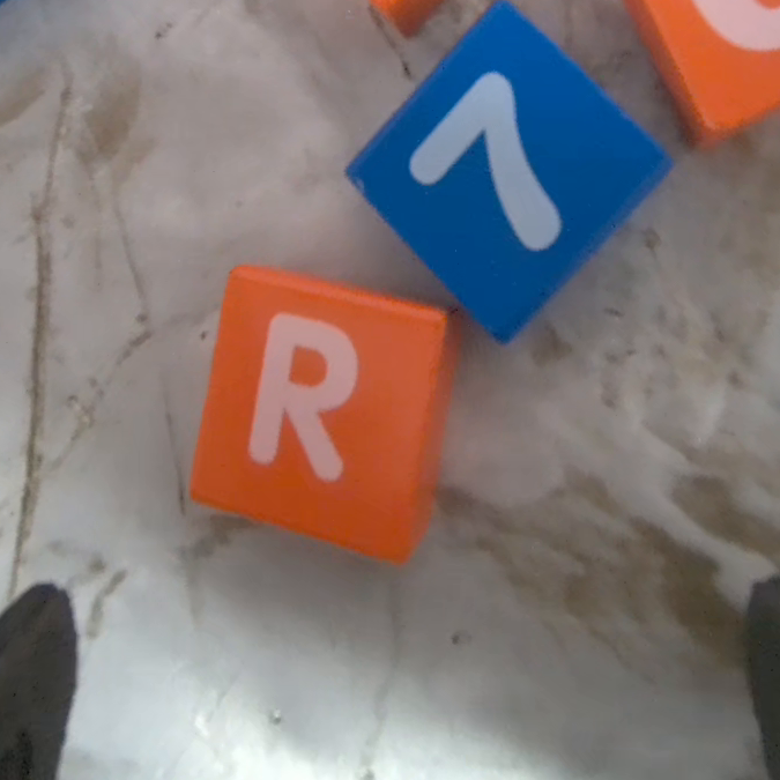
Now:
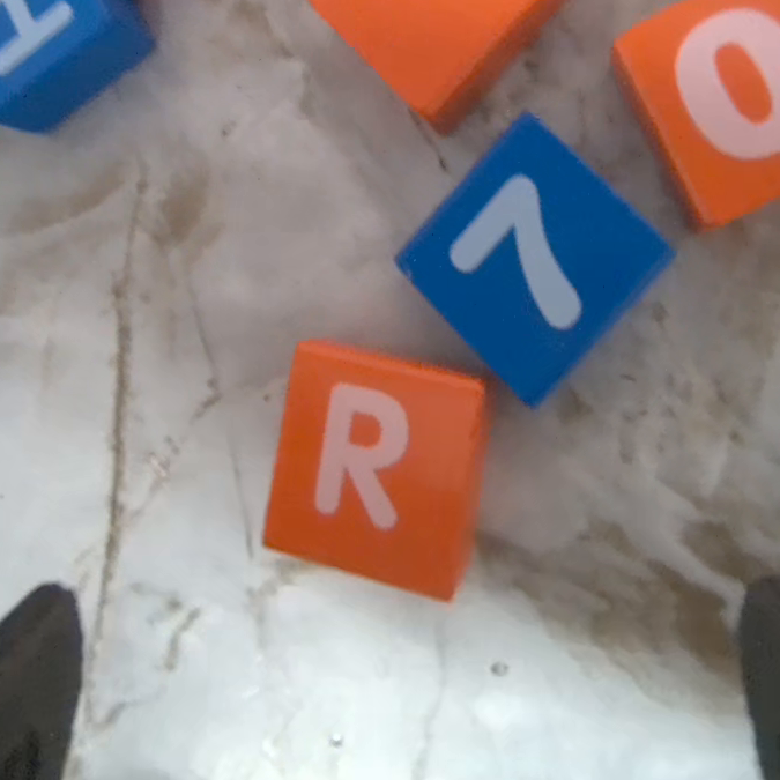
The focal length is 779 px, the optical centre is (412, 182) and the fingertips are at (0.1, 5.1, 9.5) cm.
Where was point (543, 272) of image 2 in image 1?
[518, 184]
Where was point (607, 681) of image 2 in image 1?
[583, 653]
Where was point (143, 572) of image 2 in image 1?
[63, 530]
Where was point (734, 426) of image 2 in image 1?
[733, 368]
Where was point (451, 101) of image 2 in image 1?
out of view
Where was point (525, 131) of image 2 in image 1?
[500, 21]
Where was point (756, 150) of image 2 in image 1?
[770, 41]
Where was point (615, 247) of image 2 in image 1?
[602, 156]
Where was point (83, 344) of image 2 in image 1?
out of view
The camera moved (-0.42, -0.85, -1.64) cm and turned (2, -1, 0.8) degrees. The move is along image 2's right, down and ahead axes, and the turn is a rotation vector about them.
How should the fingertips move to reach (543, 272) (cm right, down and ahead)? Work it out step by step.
Match in image 1: (518, 184)
Lens distortion: small, but non-square pixels can throw off triangulation
Estimated depth ≈ 11.0 cm
Right of the camera = (x − centre x) × depth / focal length = (543 − 412) × 11.0 / 779 = 1.8 cm
Down from the camera = (y − centre y) × depth / focal length = (272 − 182) × 11.0 / 779 = 1.3 cm
Offset = (right, down, depth) − fingertips = (1.8, 1.3, 11.0) − (0.1, 5.1, 9.5) = (1.7, -3.8, 1.5) cm
If I closed now, would that point be between the fingertips? no
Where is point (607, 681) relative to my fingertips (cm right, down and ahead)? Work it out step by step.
Match in image 1: (583, 653)
Lens distortion: small
Without the rotation = (583, 653) rotated by (-2, 1, -0.8) degrees = (608, 690)
Parallax in y = 690 − 681 = 9 px, too small to triangulate
Estimated depth ≈ 11.6 cm
Right of the camera ≈ 2.9 cm
Down from the camera ≈ 6.9 cm
Offset = (right, down, depth) − fingertips = (2.9, 6.9, 11.6) − (0.1, 5.1, 9.5) = (2.8, 1.8, 2.1) cm
If I closed now, would that point be between the fingertips? no
